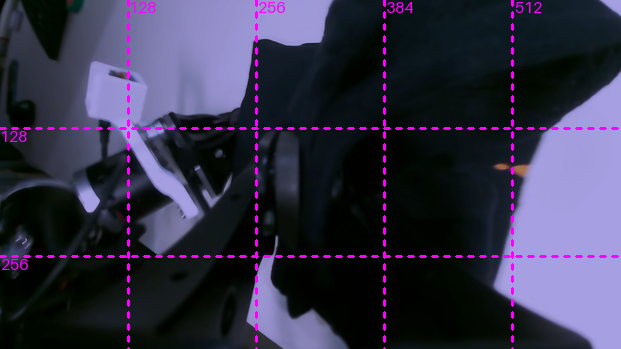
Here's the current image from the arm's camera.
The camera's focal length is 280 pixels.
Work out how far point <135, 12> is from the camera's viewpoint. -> Point <135, 12> sits about 17.4 inches away.
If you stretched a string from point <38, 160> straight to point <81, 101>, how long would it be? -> That's roughly 10.3 inches.
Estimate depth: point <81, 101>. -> Depth: 21.6 inches.
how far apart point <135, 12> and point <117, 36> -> The distance is about 2.5 inches.
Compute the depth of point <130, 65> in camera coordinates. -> The depth is 17.9 inches.
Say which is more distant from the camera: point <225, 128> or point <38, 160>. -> It's point <38, 160>.
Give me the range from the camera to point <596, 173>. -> 6.8 inches or so.
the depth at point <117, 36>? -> It's 18.7 inches away.
